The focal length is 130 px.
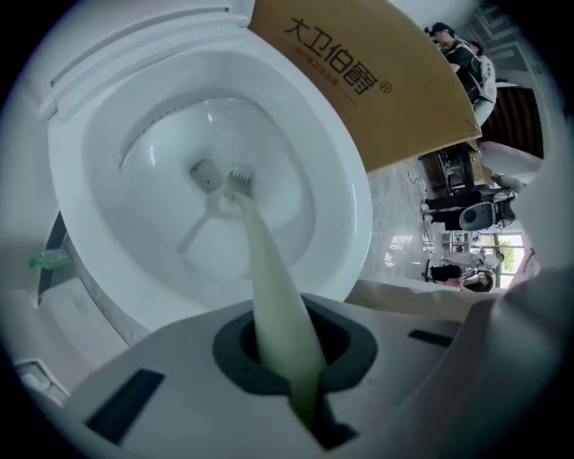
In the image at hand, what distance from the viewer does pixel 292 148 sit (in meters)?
0.200

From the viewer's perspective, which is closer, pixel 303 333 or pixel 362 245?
pixel 303 333

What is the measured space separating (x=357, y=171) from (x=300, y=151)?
0.090 metres

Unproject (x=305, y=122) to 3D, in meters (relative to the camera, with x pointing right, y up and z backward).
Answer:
(0.022, 0.145, -0.154)

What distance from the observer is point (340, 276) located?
155 mm

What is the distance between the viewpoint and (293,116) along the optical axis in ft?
0.522

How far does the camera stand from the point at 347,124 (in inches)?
14.16

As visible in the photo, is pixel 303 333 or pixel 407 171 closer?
pixel 303 333

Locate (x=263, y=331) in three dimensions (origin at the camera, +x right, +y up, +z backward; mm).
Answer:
(-15, -62, -69)

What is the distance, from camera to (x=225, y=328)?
0.058m

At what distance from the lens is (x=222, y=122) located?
228 mm

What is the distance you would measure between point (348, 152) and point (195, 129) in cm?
30.8

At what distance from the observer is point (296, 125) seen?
0.167m

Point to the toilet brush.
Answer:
(263, 268)

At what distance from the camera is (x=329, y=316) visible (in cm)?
7.0

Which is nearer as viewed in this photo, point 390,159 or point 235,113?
point 235,113

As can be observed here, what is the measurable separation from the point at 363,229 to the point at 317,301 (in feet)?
0.385

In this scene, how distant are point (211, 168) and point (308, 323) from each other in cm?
39.4
